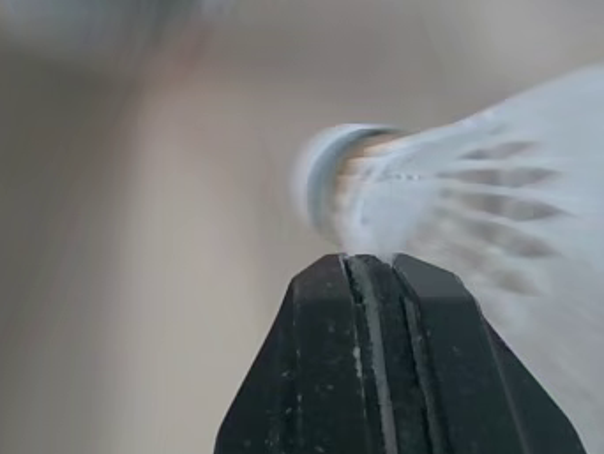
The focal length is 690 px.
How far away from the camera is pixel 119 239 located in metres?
0.236

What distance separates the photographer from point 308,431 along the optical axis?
60 mm

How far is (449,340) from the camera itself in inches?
2.68

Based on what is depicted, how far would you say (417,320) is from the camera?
0.071 m

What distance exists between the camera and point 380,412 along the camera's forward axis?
0.203ft

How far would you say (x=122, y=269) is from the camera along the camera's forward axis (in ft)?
0.748

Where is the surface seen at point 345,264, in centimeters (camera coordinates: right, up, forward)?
(0.5, -0.4, 8.5)

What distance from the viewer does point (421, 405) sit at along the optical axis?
0.063 metres

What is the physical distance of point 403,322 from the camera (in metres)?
0.072

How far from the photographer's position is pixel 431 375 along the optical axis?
2.53 inches
